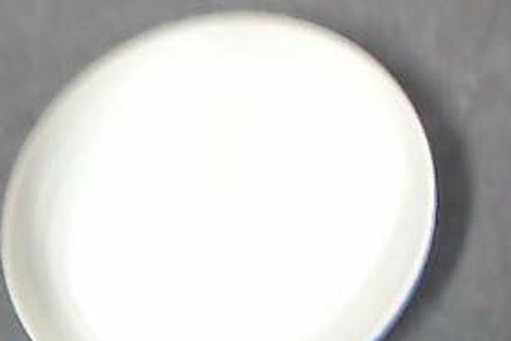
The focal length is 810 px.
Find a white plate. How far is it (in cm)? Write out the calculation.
Location: (217, 210)
Edge pixels: (2, 217), (434, 217)
Size in the image = 434 - 2 = 432 px
True size ≈ 21.2 cm
Depth = focal length · true size / size in the image = 810 · 21.2 / 432 = 39.8 cm
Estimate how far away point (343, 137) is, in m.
0.385
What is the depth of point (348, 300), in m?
0.361
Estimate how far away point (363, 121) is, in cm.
37.9
